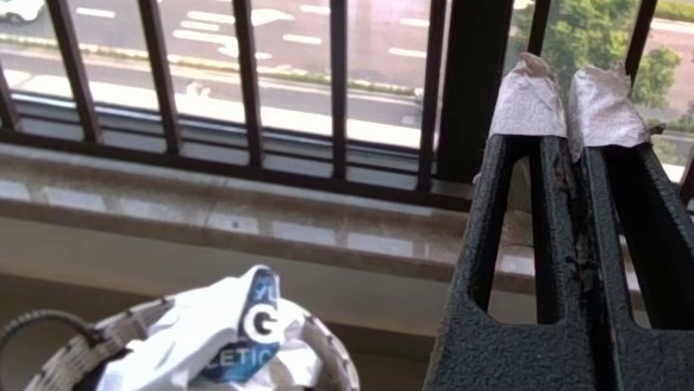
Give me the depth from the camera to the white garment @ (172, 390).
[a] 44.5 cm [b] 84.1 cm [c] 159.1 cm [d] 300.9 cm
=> [b] 84.1 cm
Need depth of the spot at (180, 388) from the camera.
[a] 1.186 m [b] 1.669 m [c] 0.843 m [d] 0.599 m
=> [c] 0.843 m
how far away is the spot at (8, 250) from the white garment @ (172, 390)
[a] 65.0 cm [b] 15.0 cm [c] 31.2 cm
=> [a] 65.0 cm
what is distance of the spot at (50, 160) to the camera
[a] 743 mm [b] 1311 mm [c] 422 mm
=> [b] 1311 mm
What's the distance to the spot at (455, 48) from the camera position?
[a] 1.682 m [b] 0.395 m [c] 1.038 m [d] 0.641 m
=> [c] 1.038 m
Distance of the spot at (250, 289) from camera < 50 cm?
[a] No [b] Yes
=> [a] No
